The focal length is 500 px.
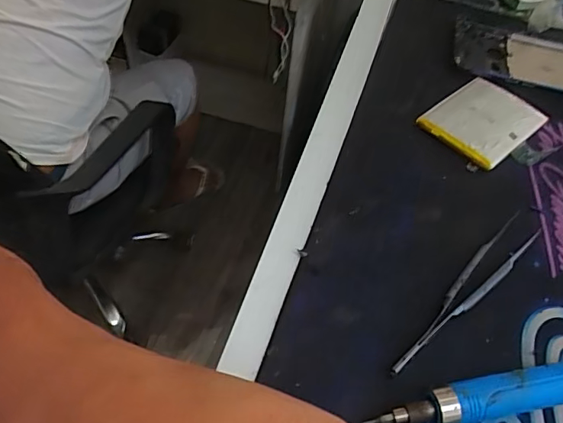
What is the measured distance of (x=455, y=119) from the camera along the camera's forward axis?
0.356 metres

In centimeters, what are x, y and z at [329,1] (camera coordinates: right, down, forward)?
(10.8, -46.9, 112.0)

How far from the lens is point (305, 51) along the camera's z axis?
1279mm

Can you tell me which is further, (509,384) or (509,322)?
(509,322)

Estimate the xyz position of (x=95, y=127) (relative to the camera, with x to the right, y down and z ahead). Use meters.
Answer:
(-0.365, -0.164, 0.986)

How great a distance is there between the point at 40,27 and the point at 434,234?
0.802m

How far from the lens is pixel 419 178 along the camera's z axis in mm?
319

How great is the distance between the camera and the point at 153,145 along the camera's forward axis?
3.632 feet

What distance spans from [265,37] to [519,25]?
898 millimetres

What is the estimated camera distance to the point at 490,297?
0.272 m

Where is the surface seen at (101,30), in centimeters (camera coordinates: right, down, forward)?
(-32.6, -32.9, 91.1)

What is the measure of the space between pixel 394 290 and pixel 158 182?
100.3cm

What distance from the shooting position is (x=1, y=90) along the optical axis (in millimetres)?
834

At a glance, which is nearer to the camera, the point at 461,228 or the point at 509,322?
the point at 509,322

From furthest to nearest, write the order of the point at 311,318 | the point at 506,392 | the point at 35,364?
the point at 311,318 > the point at 506,392 > the point at 35,364

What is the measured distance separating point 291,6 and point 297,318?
100.6cm

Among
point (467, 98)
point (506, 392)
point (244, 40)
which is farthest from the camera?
point (244, 40)

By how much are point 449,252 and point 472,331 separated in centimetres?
4.7

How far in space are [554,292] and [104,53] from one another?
2.971ft

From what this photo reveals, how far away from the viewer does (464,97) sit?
0.369 metres

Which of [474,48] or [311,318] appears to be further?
[474,48]

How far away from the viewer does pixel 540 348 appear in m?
0.262

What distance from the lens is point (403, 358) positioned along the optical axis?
0.245 metres
